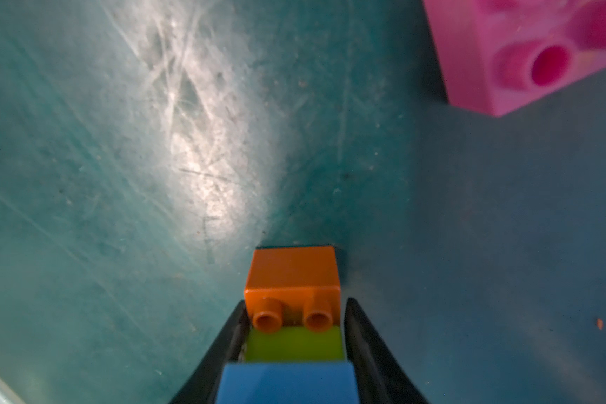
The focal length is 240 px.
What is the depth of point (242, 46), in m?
0.068
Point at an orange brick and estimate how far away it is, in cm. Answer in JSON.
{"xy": [292, 273], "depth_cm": 8.1}
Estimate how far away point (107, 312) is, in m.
0.111
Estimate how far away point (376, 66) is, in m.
0.068
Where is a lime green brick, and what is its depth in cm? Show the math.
Pixel: (294, 347)
Edge pixels: (245, 346), (342, 343)
Apparent size = sqrt((342 - 245)^2 + (346 - 343)^2) = 97 px
Actual size ≈ 3.1 cm
Depth = focal length * actual size / apparent size = 240 * 3.1 / 97 = 7.7 cm
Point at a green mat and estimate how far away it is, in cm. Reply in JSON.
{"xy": [64, 168], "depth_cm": 8.4}
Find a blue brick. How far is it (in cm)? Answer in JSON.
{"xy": [287, 384], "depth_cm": 5.8}
